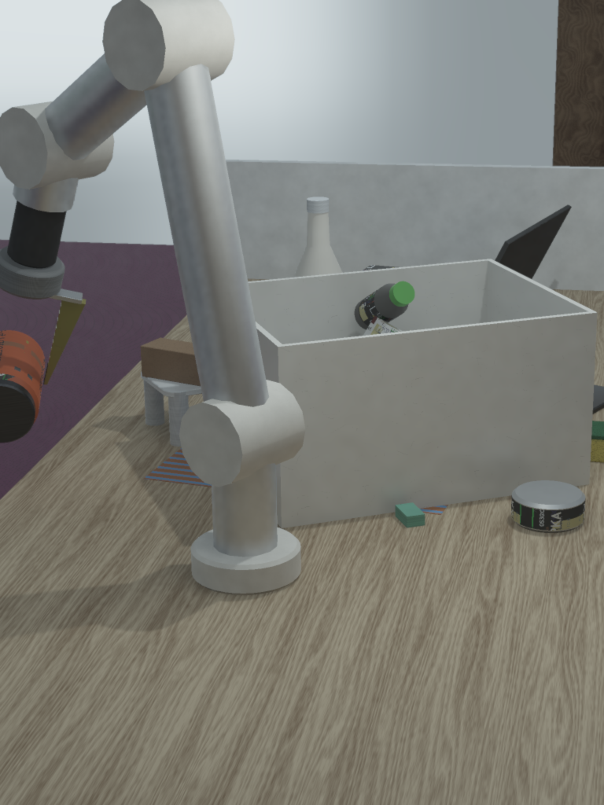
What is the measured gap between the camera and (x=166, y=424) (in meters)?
2.197

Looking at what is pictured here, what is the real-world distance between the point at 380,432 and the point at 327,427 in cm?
6.7

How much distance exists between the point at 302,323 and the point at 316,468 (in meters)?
0.317

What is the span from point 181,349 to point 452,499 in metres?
0.447

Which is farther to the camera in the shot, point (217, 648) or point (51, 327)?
point (51, 327)

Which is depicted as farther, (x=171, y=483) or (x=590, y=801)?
(x=171, y=483)

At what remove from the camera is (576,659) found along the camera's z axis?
60.08 inches

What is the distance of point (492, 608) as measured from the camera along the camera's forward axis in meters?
1.636

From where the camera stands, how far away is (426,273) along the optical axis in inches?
83.83

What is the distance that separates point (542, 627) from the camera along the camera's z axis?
5.223 feet

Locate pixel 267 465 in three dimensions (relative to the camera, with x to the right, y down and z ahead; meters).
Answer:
(-0.037, 0.066, 1.662)

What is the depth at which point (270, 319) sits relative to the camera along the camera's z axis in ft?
6.815

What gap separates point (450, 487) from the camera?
6.228 ft

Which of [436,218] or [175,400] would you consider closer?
[175,400]

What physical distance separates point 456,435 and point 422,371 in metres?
0.096

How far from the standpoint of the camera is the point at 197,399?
90.60 inches

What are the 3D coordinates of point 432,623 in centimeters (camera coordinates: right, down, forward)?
(13.2, 22.4, 160.4)
